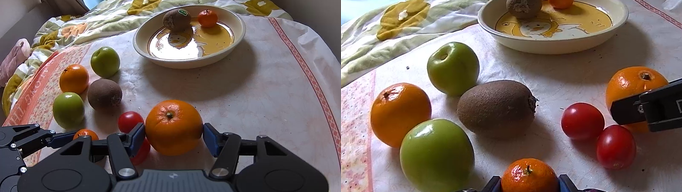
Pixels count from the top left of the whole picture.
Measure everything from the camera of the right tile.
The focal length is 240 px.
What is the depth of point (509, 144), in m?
0.195
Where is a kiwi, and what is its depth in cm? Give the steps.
Pixel: (497, 108)
Edges: (457, 104), (535, 113)
Size in the image = √((535 − 457)² + (113 − 104)²) = 79 px
True size ≈ 6.5 cm
Depth = focal length × true size ÷ size in the image = 240 × 6.5 ÷ 79 = 19.7 cm
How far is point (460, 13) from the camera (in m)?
0.733
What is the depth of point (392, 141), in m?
0.183
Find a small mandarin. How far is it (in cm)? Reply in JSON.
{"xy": [529, 190], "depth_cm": 12.8}
